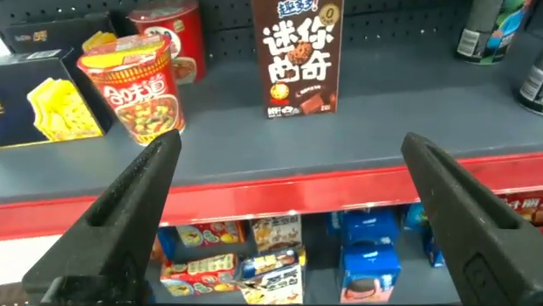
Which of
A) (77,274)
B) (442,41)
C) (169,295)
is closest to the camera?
(77,274)

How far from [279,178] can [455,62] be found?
1.156 ft

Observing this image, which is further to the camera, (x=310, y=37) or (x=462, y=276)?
(x=310, y=37)

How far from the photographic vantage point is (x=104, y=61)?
276 millimetres

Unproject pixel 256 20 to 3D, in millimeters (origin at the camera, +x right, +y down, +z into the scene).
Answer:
(-15, -130, 283)

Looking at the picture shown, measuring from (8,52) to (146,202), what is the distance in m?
0.579

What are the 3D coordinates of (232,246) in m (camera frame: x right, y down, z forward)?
(-0.093, 0.227, 0.693)

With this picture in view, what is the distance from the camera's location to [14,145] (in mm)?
370

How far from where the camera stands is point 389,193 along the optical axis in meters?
0.294

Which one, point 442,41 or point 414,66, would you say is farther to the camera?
point 442,41

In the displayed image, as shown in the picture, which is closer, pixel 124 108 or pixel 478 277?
pixel 478 277

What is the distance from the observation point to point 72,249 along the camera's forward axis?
0.070 m

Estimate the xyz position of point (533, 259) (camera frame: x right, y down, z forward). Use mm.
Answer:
(64, 26, 69)

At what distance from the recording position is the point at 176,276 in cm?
56.1

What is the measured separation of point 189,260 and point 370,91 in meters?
0.549

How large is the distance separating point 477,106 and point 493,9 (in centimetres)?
14.1

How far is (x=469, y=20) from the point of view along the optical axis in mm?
411

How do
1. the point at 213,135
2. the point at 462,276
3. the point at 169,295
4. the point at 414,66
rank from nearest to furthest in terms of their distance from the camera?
the point at 462,276, the point at 213,135, the point at 414,66, the point at 169,295

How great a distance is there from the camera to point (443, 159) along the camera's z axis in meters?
0.106

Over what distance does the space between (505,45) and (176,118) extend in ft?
1.526

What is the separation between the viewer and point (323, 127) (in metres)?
0.343

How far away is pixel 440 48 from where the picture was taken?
47.9 centimetres

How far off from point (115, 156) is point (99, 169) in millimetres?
23
